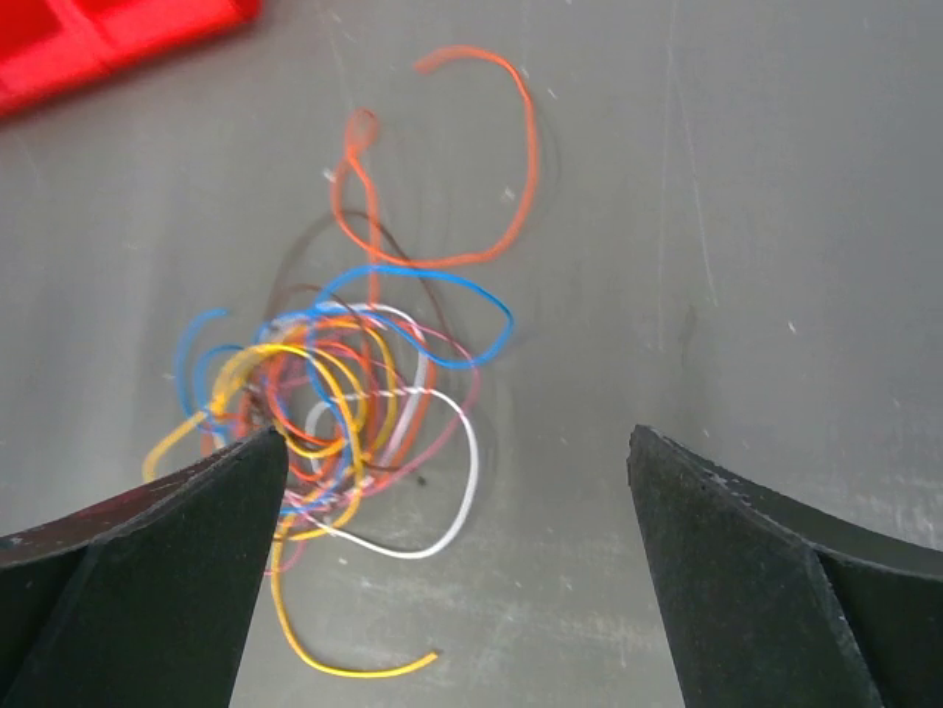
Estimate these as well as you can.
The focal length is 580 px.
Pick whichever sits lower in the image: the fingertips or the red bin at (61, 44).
the fingertips
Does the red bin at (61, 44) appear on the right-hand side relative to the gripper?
no
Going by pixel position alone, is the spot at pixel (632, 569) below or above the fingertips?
below
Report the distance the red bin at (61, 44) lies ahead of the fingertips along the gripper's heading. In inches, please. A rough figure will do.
13 in
